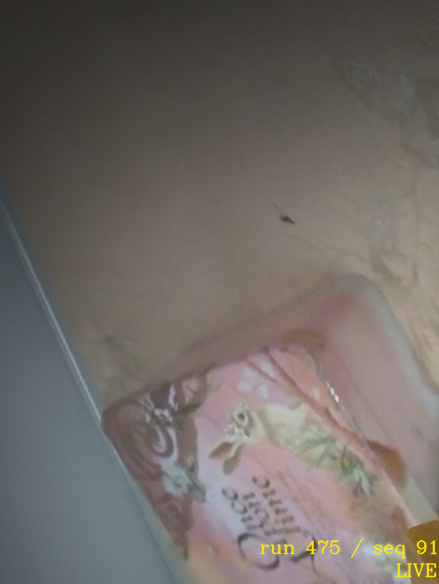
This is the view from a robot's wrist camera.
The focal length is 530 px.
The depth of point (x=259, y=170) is 0.31 meters.
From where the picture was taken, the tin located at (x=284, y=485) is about 0.28 meters away.
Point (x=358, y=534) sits 0.26 meters from the camera.
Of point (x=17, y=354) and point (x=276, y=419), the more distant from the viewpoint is point (x=17, y=354).
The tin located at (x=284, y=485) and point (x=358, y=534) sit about 0.04 meters from each other.
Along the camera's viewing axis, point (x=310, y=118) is 0.28 meters out.
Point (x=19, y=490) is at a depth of 0.53 meters.
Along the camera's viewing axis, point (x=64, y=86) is 0.37 meters out.
